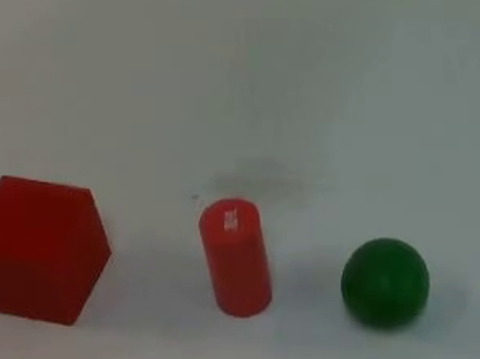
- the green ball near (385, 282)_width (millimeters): 43
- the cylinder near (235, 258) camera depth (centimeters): 46.9
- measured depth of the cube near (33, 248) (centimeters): 47.2
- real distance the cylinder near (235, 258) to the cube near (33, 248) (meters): 0.095
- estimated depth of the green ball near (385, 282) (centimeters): 47.0
